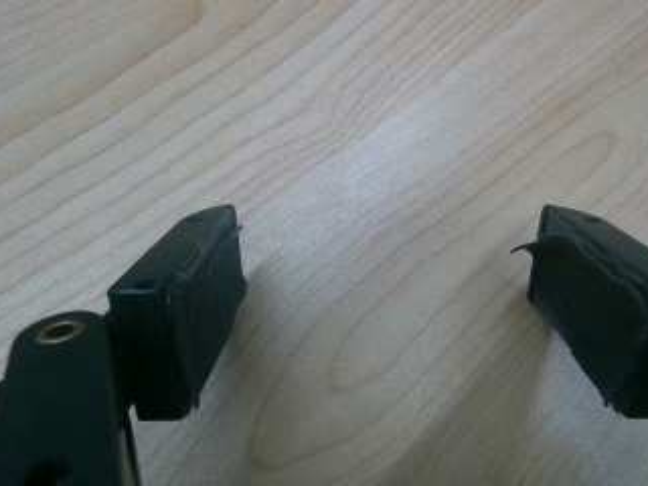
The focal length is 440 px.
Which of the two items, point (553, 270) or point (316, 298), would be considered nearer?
point (553, 270)

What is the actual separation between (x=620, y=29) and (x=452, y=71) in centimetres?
6.2

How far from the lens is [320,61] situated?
0.455 feet

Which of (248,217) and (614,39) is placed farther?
(614,39)

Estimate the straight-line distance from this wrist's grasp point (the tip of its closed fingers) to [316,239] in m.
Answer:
0.020

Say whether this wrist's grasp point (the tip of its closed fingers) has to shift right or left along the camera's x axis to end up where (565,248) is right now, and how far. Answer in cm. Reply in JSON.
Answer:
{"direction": "right", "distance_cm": 2.5}

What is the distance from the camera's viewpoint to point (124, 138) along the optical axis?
12.9 cm

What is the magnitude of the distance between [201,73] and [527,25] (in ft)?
0.354

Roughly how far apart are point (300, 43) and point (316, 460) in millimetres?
121

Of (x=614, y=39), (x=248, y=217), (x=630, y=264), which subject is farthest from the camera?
(x=614, y=39)

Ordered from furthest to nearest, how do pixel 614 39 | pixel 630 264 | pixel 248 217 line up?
1. pixel 614 39
2. pixel 248 217
3. pixel 630 264

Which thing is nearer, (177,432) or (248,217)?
(177,432)

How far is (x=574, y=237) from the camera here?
0.244ft

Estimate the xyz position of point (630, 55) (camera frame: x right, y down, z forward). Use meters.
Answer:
(0.099, -0.060, 0.133)

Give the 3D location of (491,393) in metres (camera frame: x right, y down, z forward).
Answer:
(0.036, 0.033, 0.092)

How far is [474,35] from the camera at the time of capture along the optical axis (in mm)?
141

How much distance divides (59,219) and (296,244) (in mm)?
62

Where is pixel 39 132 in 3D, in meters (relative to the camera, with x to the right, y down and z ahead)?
(-0.081, -0.032, 0.132)

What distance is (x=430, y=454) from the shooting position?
3.46 inches

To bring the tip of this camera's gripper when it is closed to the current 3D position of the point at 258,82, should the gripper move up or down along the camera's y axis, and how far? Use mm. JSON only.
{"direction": "up", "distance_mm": 51}

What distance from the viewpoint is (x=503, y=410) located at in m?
0.091

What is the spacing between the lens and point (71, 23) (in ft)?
0.502

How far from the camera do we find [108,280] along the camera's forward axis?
0.360 feet

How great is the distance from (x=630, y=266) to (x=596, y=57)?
0.104 m

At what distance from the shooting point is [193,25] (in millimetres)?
149

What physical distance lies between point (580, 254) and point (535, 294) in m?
0.029

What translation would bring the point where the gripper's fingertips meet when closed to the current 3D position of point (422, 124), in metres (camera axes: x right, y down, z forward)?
(0.010, -0.036, 0.015)
